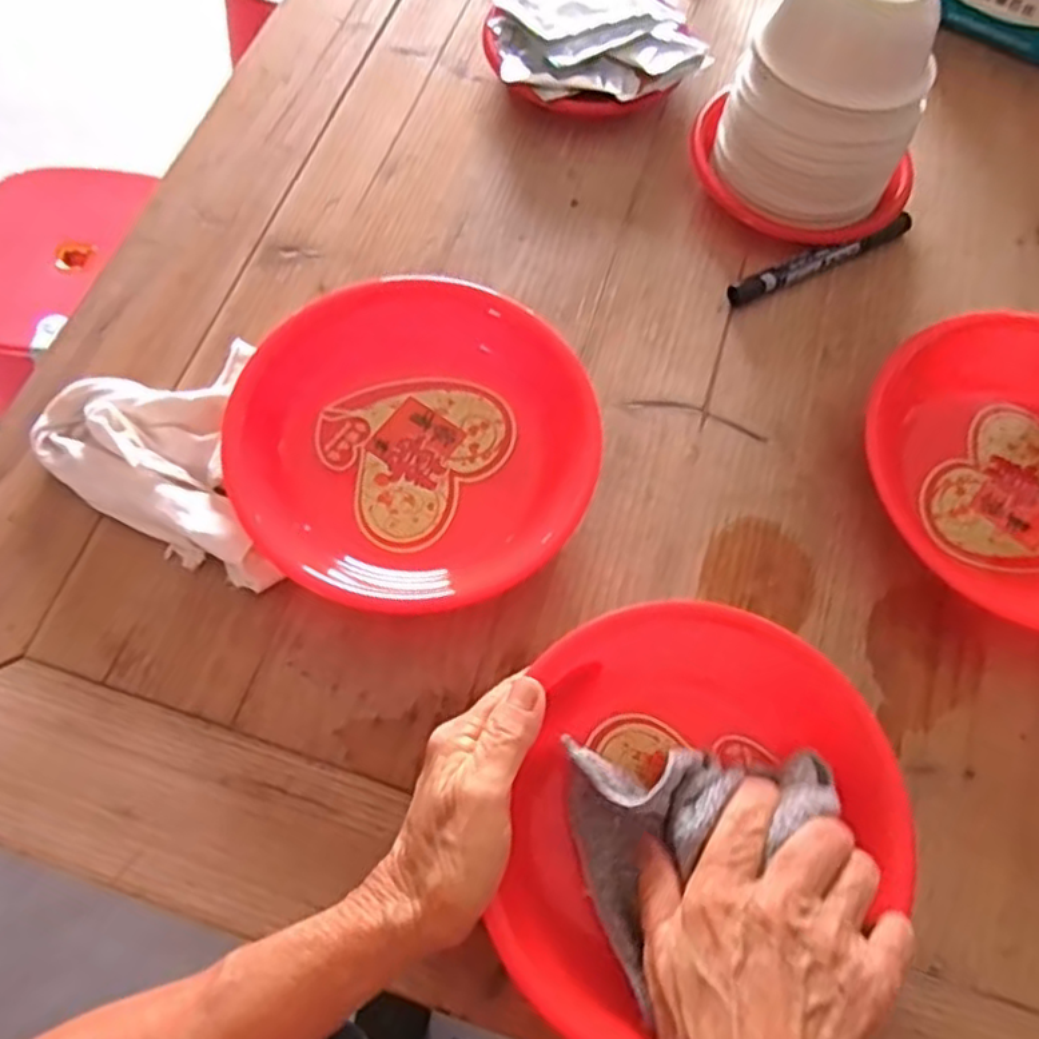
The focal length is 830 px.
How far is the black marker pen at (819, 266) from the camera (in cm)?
52.8
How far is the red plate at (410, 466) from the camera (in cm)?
45.1
